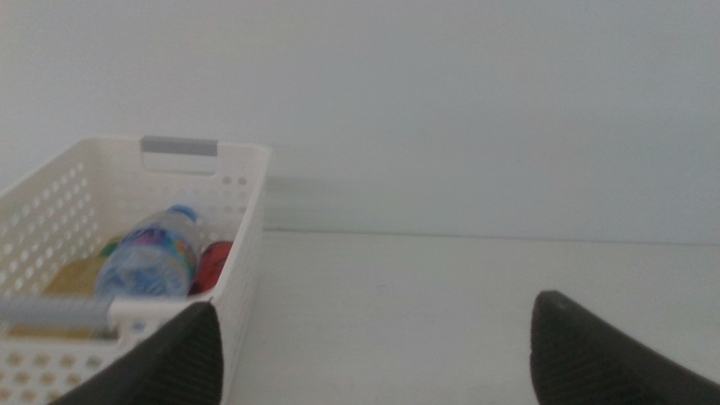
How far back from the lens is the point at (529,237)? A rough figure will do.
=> 67 centimeters
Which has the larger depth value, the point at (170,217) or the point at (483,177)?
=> the point at (483,177)
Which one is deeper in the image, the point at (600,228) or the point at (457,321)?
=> the point at (600,228)
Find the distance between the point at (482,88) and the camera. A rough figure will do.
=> 57 centimeters
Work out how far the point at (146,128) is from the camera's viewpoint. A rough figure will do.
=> 57 centimeters
